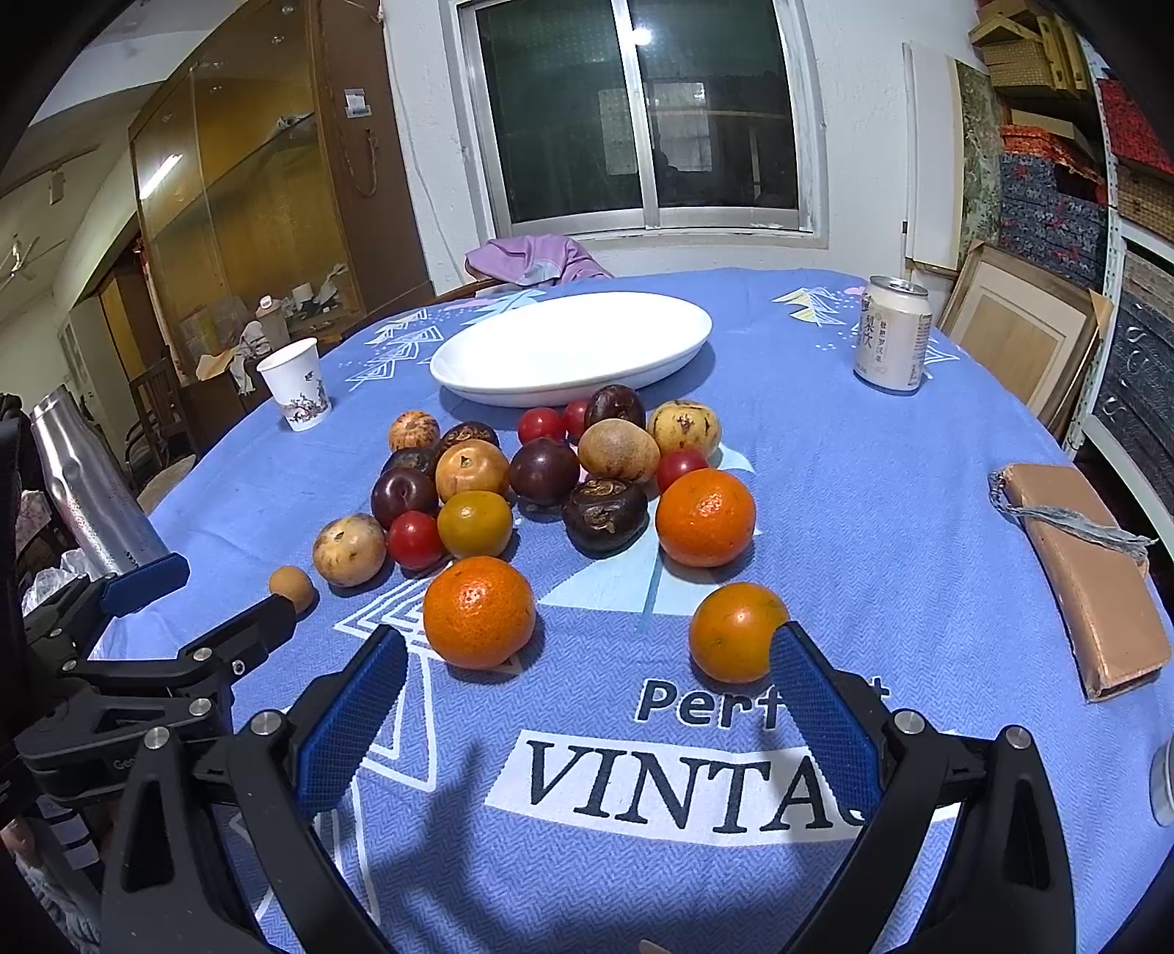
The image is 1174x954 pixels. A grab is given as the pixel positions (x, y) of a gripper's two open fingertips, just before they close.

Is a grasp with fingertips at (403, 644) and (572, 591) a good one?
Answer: Yes

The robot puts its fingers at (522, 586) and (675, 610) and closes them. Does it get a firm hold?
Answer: No

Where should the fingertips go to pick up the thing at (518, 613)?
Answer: [[417, 669], [561, 600]]

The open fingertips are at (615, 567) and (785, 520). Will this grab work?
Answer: Yes

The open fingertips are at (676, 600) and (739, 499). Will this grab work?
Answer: Yes

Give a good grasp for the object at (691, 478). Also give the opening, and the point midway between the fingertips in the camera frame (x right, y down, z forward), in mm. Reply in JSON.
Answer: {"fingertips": [[645, 524], [770, 553]], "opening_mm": 64, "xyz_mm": [55, 18, 208]}

